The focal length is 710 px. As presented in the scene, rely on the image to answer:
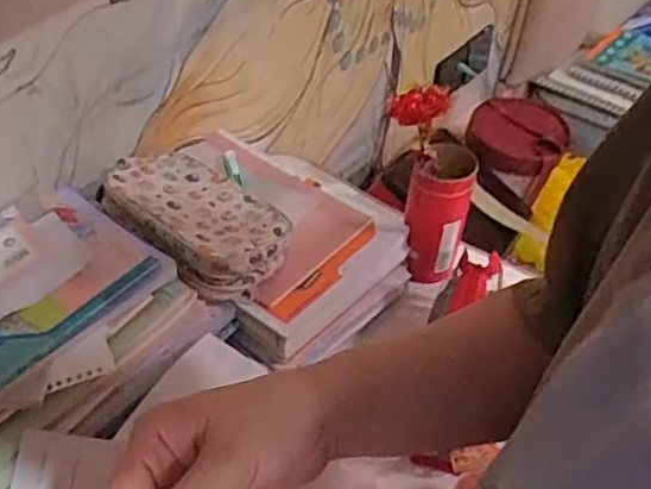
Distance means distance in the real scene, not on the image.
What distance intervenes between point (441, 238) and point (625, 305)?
0.517 m

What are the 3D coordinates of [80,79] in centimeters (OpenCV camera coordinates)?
(-25.8, -17.3, 72.8)

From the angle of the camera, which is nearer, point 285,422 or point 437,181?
point 285,422

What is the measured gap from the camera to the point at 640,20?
5.574 ft

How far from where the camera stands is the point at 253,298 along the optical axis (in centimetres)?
73.1

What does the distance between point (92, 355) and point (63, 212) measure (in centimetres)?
18.7

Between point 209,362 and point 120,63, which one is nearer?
point 209,362

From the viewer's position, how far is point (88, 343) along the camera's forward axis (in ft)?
2.014

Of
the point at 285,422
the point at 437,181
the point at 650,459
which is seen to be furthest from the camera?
the point at 437,181

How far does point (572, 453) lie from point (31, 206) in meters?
0.617

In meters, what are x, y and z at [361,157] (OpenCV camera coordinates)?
(0.054, -0.145, 1.269)

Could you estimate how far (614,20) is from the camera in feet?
5.626

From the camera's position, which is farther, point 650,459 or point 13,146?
point 13,146

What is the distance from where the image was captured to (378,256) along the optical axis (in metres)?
0.810

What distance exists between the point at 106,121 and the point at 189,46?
135 mm

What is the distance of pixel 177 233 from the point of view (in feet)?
2.324

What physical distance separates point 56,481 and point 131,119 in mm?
422

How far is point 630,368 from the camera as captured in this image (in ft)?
0.920

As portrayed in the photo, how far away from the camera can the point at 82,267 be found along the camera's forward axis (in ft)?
2.128

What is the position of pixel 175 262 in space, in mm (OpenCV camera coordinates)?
(-150, 18, 689)

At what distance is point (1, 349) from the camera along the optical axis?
579mm

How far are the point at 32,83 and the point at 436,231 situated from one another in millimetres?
454

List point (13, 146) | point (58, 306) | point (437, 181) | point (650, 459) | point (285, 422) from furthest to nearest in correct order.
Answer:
point (437, 181) > point (13, 146) > point (58, 306) > point (285, 422) > point (650, 459)
